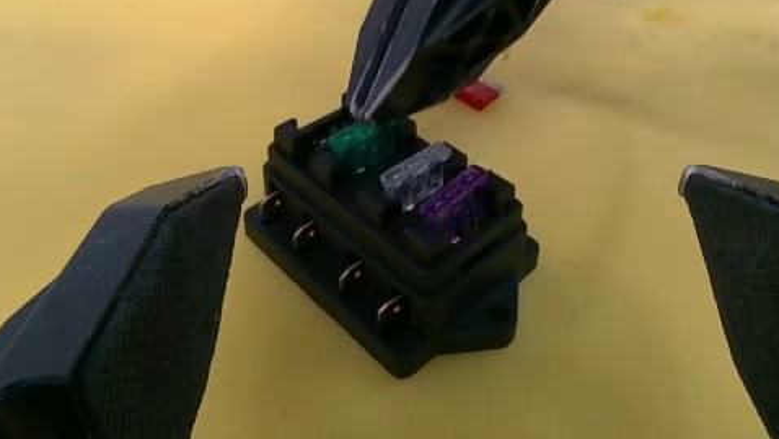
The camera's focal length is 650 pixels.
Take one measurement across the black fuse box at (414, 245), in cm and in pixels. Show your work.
Real span ≈ 7.7 cm
Edges: (285, 122), (512, 337)
Span in pixels = sqrt((512 - 285)^2 + (337 - 122)^2) = 313 px
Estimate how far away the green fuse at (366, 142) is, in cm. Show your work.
Real span ≈ 1.7 cm
Edges: (336, 158), (397, 127)
Span in pixels = sqrt((397 - 336)^2 + (158 - 127)^2) = 68 px
Depth = focal length * real span / span in pixels = 650 * 1.7 / 68 = 16.2 cm
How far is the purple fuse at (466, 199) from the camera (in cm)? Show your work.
Real span ≈ 1.7 cm
Edges: (432, 228), (488, 182)
Span in pixels = sqrt((488 - 432)^2 + (228 - 182)^2) = 72 px
Depth = focal length * real span / span in pixels = 650 * 1.7 / 72 = 15.3 cm
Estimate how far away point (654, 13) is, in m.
0.289
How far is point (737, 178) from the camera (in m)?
0.091
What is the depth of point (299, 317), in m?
0.158
